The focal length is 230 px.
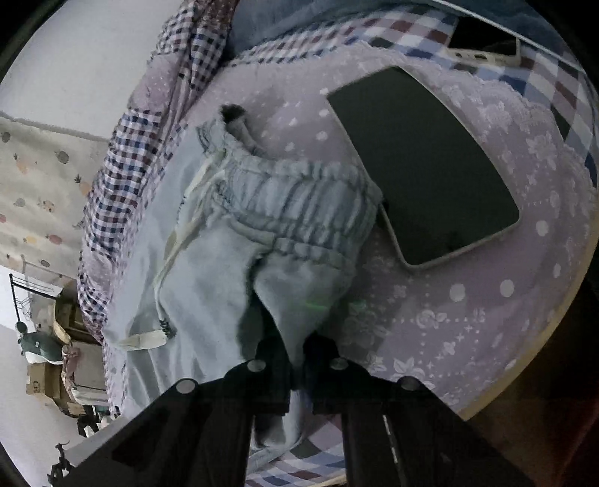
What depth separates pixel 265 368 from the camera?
77mm

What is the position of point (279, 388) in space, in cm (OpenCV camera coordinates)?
(-0.6, 4.3, 6.9)

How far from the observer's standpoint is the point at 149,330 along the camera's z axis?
0.26m

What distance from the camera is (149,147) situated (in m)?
0.66

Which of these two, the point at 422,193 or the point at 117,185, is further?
the point at 117,185

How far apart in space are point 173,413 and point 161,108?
2.973 feet

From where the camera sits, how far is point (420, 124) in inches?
5.01

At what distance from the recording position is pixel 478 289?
0.10m

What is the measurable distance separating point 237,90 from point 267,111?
235 mm

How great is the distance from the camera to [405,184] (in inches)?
5.09

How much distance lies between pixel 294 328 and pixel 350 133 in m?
0.16

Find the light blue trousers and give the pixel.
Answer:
(210, 285)

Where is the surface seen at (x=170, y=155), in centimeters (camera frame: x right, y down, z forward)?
(-38.9, -32.3, 58.9)

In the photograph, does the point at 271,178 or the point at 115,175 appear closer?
the point at 271,178

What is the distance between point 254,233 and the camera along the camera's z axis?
0.12 m

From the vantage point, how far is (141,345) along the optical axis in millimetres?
252

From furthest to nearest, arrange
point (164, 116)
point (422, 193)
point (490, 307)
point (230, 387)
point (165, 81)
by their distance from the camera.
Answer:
1. point (164, 116)
2. point (165, 81)
3. point (422, 193)
4. point (490, 307)
5. point (230, 387)

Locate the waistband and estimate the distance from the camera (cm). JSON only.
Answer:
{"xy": [292, 210], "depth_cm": 11.6}

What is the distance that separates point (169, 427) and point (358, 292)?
4.99 inches
